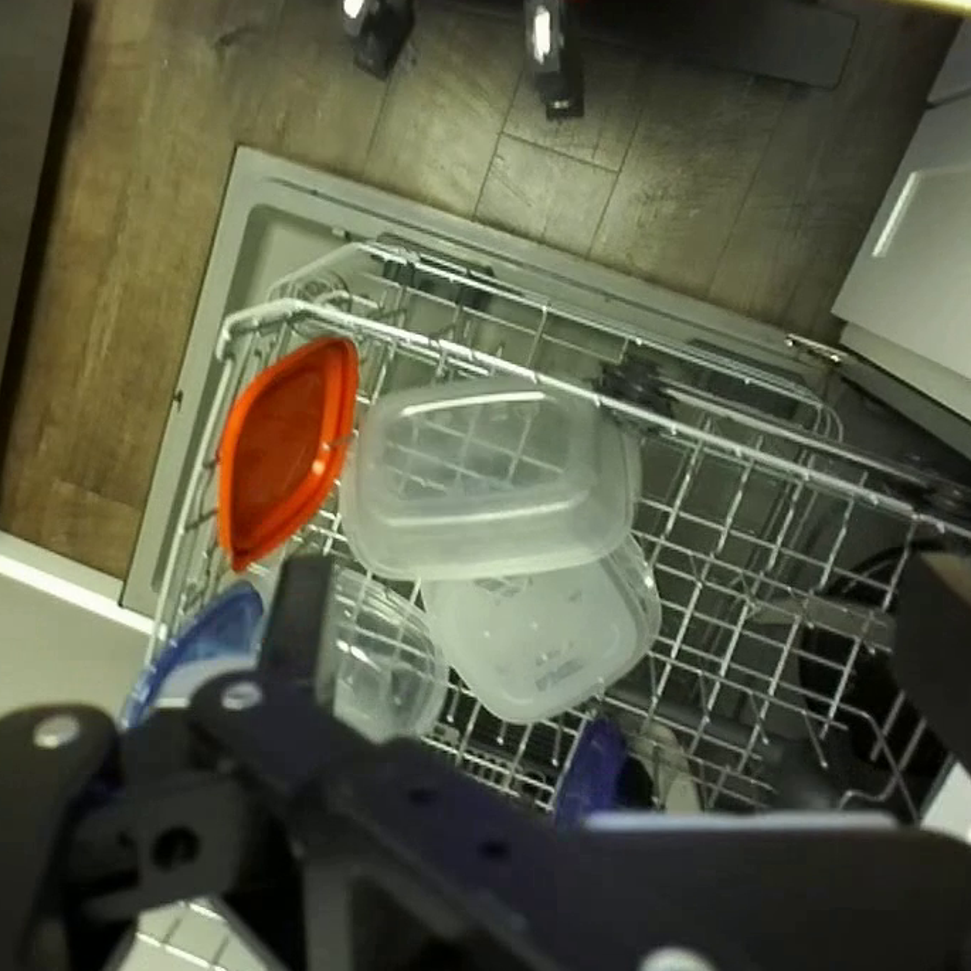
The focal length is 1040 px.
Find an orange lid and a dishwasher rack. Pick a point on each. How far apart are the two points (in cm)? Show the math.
Orange lid: pixel (285, 435), depth ~ 77.7 cm
Dishwasher rack: pixel (770, 509), depth ~ 79.3 cm
Difference in the image plane ~ 37.2 cm
Depth difference = 79.3 - 77.7 = 1.6 cm
Total distance = sqrt(difference in the image plane**2 + depth difference**2) = sqrt(37.2**2 + 1.6**2) = 37.2 cm
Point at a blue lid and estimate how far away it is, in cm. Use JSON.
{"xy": [216, 634], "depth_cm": 79.1}
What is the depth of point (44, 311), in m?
1.424
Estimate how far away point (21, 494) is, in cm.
150.8
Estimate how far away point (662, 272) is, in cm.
124.9
